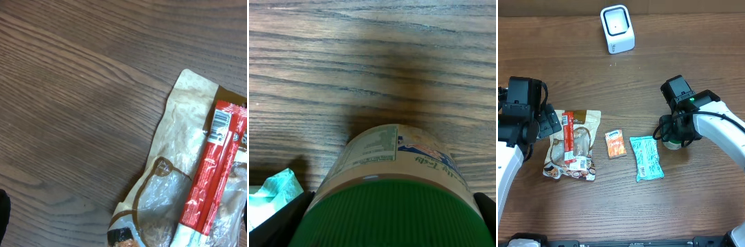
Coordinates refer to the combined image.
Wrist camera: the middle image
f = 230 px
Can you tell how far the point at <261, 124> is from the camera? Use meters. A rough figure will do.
0.13 m
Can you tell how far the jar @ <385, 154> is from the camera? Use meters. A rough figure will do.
0.08 m
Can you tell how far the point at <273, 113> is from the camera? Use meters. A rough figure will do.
0.13 m
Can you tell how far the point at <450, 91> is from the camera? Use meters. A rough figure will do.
0.11 m
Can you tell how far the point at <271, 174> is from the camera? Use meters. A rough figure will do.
0.14 m
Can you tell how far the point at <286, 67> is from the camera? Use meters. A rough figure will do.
0.12 m
